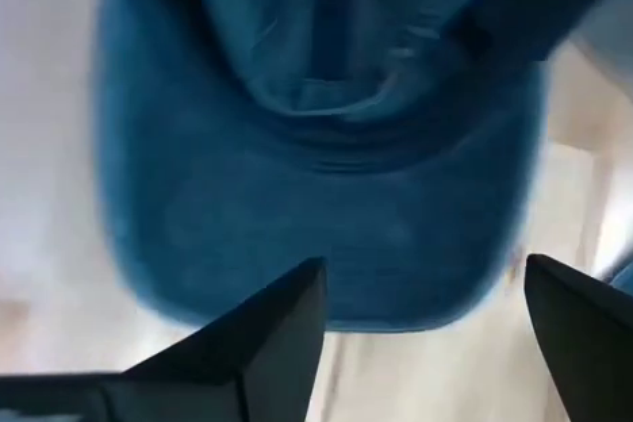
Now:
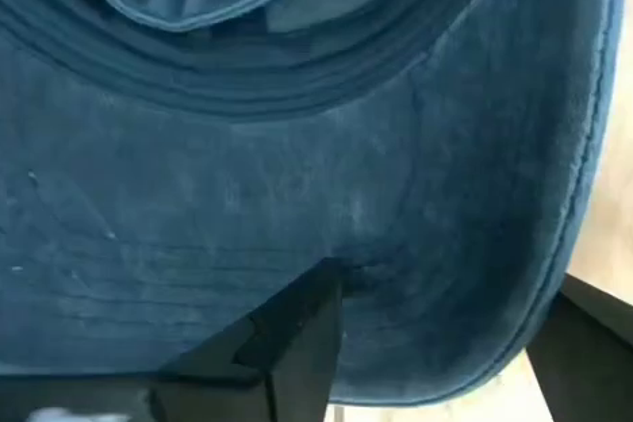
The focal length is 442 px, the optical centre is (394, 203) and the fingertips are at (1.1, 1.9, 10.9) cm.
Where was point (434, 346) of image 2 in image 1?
[437, 302]
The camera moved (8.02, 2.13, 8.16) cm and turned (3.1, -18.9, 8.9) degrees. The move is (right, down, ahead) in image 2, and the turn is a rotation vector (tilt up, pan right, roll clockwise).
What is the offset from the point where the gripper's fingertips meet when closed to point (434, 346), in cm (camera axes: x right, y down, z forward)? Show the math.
Same point in image 1: (437, 302)
Lens distortion: small
Corrected for the turn = (437, 302) rotated by (-3.1, 18.9, -8.9) degrees = (616, 318)
Parallax in x = 616 − 434 = 182 px
Pixels from centre = 616 − 394 = 222 px
Depth = (focal length × move right − pixels from centre × move ahead) ÷ parallax = (442 × 8.02 − 222 × 8.16) ÷ 182 = (3544.84 − 1811.52) ÷ 182 = 1733.32 ÷ 182 = 9.5 cm
Right of the camera = (x − centre x) × depth ÷ focal length = (434 − 394) × 9.5 ÷ 442 = 0.9 cm
Down from the camera = (y − centre y) × depth ÷ focal length = (346 − 203) × 9.5 ÷ 442 = 3.1 cm
Offset = (right, down, depth) − fingertips = (0.9, 3.1, 9.5) − (1.1, 1.9, 10.9) = (-0.2, 1.2, -1.4) cm
Is that point where the fingertips would close? yes
